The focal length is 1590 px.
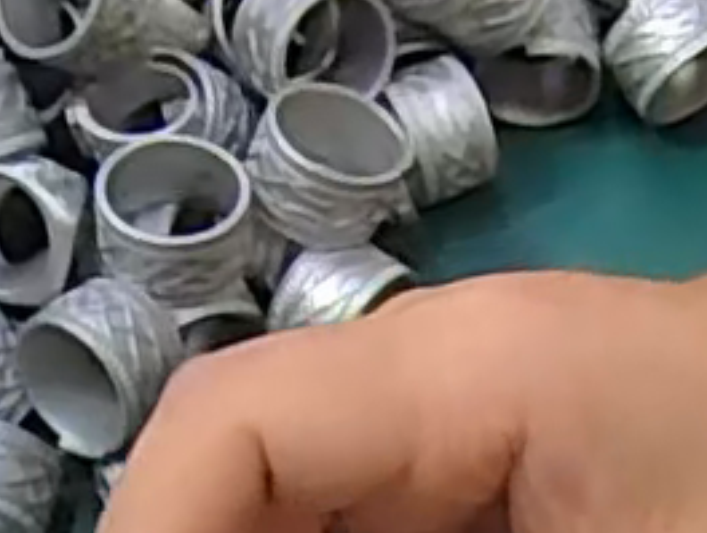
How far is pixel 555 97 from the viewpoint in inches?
13.34

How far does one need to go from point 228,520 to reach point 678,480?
59 millimetres

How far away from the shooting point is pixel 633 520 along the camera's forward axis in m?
0.20

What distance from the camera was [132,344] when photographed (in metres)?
0.28

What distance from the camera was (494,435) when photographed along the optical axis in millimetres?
194

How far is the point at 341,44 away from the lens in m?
0.32

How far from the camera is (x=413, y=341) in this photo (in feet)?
0.65

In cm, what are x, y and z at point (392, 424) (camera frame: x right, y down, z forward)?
(0.5, 1.9, 19.1)

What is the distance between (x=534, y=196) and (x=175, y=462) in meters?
0.16

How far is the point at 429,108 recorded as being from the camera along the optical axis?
1.029 ft

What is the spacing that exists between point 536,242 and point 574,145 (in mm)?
23

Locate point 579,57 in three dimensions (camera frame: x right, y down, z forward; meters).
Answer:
(0.045, -0.042, 0.319)

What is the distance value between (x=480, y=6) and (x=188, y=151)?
63 millimetres

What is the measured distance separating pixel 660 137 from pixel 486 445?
0.15 metres

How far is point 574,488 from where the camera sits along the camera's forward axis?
0.653 ft

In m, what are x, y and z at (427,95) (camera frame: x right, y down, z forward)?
(0.015, -0.034, 0.315)

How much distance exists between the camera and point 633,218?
327 mm
